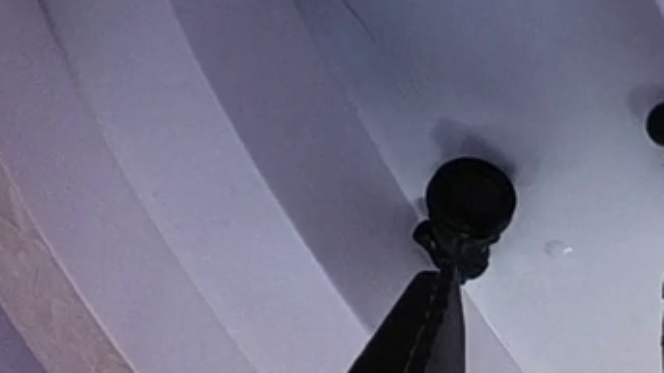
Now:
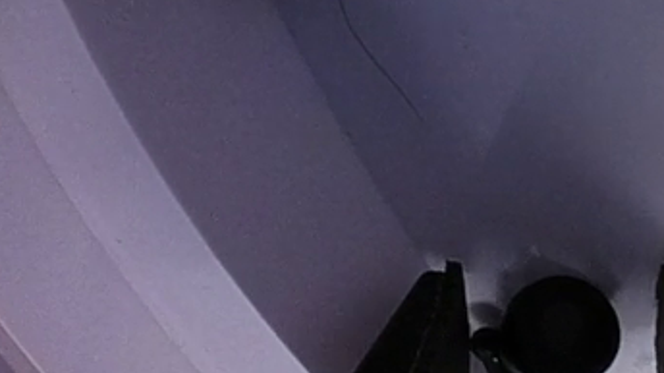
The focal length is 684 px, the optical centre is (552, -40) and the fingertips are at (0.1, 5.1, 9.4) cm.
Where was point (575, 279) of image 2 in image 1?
[482, 160]
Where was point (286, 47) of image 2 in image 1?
out of view
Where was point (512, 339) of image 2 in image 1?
[436, 206]
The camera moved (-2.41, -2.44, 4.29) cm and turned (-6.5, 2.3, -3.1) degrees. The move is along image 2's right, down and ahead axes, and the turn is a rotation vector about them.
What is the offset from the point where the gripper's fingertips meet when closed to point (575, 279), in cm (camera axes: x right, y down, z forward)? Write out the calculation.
Same point in image 1: (482, 160)
Lens distortion: too large to triangulate
Estimated depth ≈ 9.8 cm
Right of the camera ≈ 0.4 cm
Down from the camera ≈ 4.9 cm
From the fingertips = (right, down, depth) − fingertips = (0.4, 4.9, 9.8) − (0.1, 5.1, 9.4) = (0.3, -0.2, 0.4) cm
Is that point where the fingertips would close? yes
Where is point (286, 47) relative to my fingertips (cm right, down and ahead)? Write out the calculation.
Same point in image 1: out of view, so can't triangulate
Estimated depth ≈ 9.5 cm
Right of the camera ≈ -3.9 cm
Down from the camera ≈ 1.3 cm
From the fingertips = (right, down, depth) − fingertips = (-3.9, 1.3, 9.5) − (0.1, 5.1, 9.4) = (-4.0, -3.8, 0.1) cm
Is that point where the fingertips would close? no
